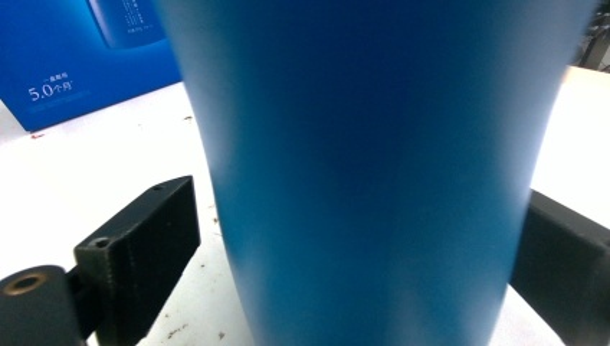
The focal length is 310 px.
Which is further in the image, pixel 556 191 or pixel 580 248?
pixel 556 191

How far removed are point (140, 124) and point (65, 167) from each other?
0.213ft

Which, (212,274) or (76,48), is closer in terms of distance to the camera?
(212,274)

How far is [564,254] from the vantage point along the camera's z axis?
0.066 meters

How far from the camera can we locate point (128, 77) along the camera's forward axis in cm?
30.1

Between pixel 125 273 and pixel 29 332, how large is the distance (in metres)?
0.018

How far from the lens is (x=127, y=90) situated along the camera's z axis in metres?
0.305

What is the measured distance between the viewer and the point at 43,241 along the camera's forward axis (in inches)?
6.83

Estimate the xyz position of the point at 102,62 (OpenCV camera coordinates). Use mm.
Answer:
(-183, -101, 283)

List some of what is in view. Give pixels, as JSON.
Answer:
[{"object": "bottle", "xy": [374, 166]}]

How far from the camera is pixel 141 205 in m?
0.077

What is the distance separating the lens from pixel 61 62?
26.5 cm

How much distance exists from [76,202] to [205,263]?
10.9 centimetres

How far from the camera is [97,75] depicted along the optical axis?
28.5 cm

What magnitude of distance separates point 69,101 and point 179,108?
99 millimetres

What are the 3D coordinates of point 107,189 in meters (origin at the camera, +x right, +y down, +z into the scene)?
(-0.129, 0.010, 0.204)

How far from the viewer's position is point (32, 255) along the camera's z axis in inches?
6.55

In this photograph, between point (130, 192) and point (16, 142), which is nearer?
point (130, 192)
